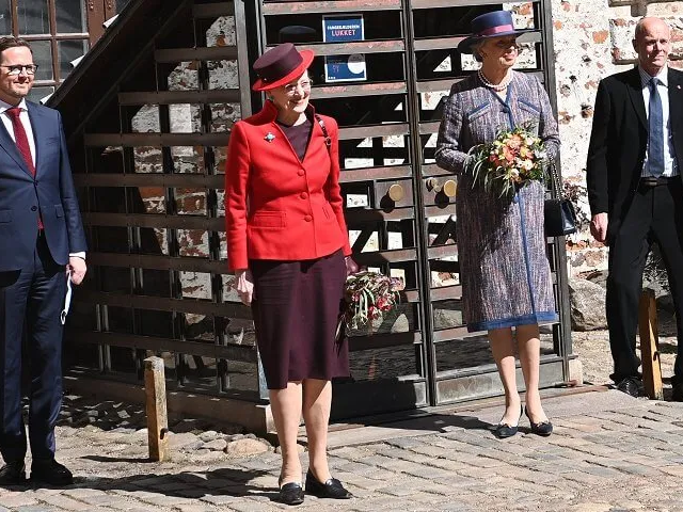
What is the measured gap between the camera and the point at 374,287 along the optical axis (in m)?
11.6

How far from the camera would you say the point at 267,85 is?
1094cm

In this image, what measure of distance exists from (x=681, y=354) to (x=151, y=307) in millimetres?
2968

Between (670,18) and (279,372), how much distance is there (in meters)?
10.4

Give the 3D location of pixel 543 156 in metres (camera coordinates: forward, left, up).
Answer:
(12.62, -0.96, 0.48)

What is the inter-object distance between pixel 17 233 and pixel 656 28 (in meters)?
3.79

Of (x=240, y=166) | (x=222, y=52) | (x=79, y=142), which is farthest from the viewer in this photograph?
(x=79, y=142)

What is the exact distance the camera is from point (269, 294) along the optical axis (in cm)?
1111

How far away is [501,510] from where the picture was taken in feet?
34.3

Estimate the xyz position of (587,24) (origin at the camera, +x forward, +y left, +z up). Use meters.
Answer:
(20.65, -1.92, 1.81)

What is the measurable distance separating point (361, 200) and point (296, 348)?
8.51m

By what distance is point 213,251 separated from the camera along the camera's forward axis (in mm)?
14036

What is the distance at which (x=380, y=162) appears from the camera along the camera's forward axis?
54.6 ft

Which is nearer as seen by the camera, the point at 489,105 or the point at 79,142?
the point at 489,105

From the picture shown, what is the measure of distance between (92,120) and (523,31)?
3265mm

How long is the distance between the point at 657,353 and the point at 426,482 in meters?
3.27

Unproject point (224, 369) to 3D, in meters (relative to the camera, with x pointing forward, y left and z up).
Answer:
(14.21, 0.63, -0.61)

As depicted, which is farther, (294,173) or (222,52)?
(222,52)

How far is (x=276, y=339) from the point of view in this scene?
11.1 meters

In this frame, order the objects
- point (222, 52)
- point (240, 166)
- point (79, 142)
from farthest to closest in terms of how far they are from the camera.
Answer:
1. point (79, 142)
2. point (222, 52)
3. point (240, 166)

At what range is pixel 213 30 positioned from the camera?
63.8 ft

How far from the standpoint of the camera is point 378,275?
11.8 m

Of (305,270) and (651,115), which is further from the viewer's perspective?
(651,115)
